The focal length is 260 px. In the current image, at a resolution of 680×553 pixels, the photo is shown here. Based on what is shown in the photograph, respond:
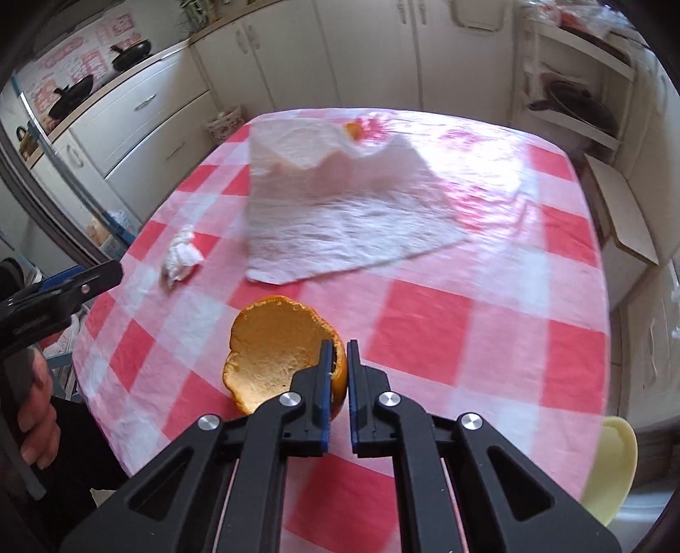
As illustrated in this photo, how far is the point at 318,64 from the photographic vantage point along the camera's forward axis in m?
0.820

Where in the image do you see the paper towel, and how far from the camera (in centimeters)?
(340, 217), 20.5 centimeters

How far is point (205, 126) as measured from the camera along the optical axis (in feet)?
3.515

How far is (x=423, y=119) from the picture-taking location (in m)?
0.274

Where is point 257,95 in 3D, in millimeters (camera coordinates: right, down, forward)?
(-425, -979, 1039)

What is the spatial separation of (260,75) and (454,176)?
126.3cm

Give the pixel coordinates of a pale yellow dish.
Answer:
[608, 468]

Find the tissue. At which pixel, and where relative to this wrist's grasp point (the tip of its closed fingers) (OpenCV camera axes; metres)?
(181, 257), offset (-0.147, -0.062, 0.078)

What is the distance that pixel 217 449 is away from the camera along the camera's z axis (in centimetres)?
5.6

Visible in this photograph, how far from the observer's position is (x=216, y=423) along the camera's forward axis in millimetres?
63

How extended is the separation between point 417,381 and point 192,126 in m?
1.533

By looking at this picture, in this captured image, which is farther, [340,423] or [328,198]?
[328,198]

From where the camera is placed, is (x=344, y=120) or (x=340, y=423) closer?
(x=340, y=423)

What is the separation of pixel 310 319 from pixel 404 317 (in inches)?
2.33

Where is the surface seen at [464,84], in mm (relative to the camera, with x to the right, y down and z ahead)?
(464, -749, 675)

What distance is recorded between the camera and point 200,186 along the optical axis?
0.293m

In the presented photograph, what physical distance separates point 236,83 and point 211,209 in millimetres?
1277

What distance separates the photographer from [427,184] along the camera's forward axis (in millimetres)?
200

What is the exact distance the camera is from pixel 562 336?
12.0cm

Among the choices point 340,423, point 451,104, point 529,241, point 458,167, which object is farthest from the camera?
point 451,104
